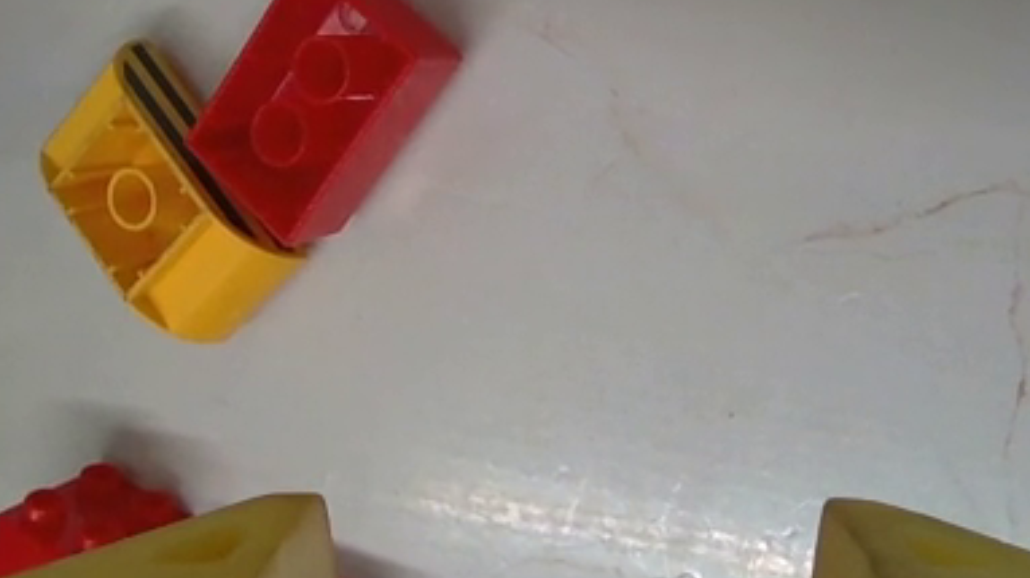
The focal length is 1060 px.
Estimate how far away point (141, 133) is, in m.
0.22
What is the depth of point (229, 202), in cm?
21.9
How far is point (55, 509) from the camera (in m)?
0.24
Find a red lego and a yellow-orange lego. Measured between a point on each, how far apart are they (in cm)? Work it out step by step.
Red lego: at (340, 71), depth ~ 20.1 cm
Yellow-orange lego: at (184, 254), depth ~ 21.8 cm
Offset across the image ~ 5.1 cm
Depth offset = 21.8 - 20.1 = 1.7 cm
Total distance = sqrt(offset across the image**2 + depth offset**2) = sqrt(5.1**2 + 1.7**2) = 5.4 cm
